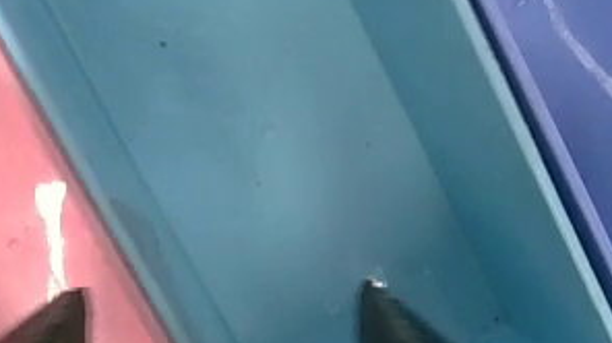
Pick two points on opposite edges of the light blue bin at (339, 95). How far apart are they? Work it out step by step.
Actual size ≈ 7.4 cm
Opposite edges: (110, 224), (475, 20)
Size in pixels = √((475 - 110)² + (224 - 20)²) = 418 px
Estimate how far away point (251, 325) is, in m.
0.221
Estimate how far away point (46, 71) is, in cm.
14.5
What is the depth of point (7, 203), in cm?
21.2
